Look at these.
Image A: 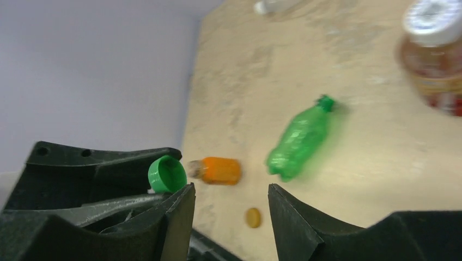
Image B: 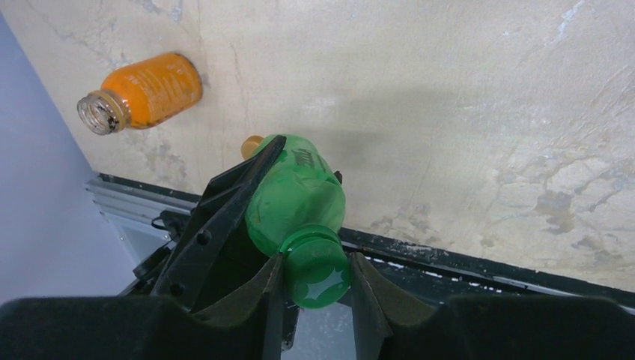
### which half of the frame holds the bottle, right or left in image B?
Left

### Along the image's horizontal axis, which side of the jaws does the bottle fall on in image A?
Right

